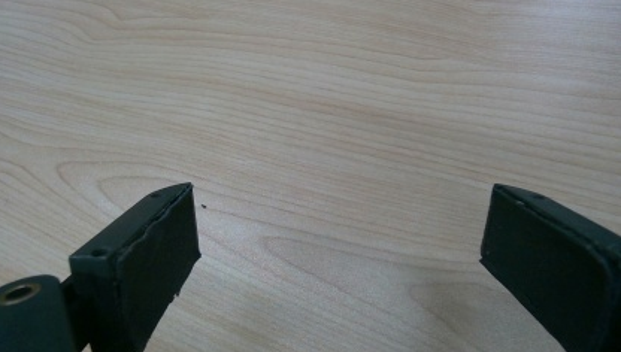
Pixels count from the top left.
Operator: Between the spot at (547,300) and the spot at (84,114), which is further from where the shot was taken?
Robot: The more distant is the spot at (84,114).
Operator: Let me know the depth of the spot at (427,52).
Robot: Around 18.2 centimeters.
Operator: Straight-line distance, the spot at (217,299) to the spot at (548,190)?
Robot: Close to 13.9 centimeters.
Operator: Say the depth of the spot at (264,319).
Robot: I'd estimate 11.6 centimeters.
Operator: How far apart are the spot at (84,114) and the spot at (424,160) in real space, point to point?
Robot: Around 18.3 centimeters, point to point.
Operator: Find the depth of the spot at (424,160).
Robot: The depth is 14.5 centimeters.
